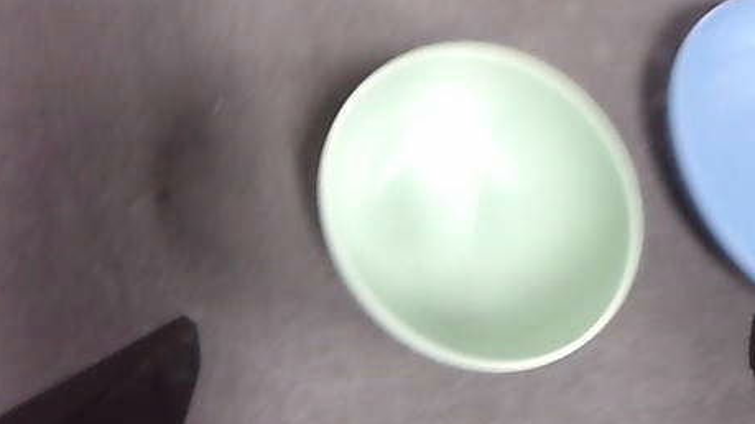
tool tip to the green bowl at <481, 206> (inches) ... 9.0
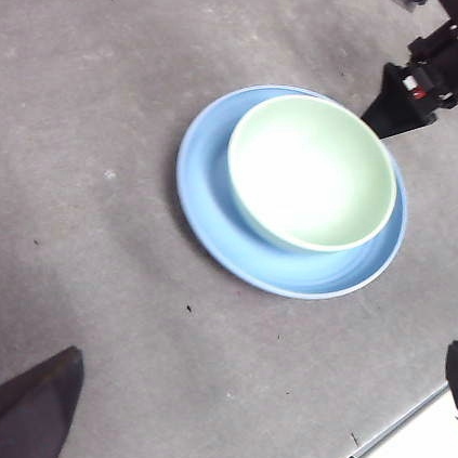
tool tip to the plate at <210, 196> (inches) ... 11.5
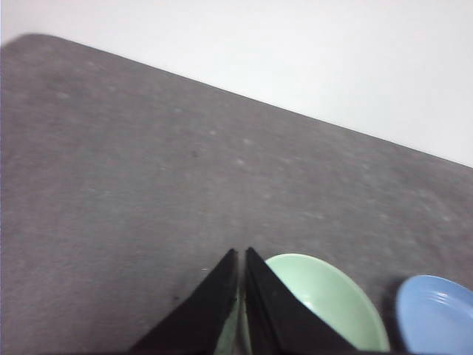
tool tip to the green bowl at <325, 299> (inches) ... 10.4
